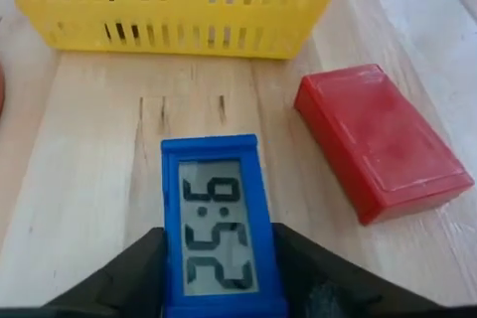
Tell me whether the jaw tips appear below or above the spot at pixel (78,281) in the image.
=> above
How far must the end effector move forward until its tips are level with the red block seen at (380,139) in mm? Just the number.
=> 11
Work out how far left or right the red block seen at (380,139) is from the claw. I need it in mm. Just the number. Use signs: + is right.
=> 54
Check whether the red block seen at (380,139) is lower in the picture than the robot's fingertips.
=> no
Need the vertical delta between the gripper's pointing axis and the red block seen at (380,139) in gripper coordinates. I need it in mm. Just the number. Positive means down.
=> -32
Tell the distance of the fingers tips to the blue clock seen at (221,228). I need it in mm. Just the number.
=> 11
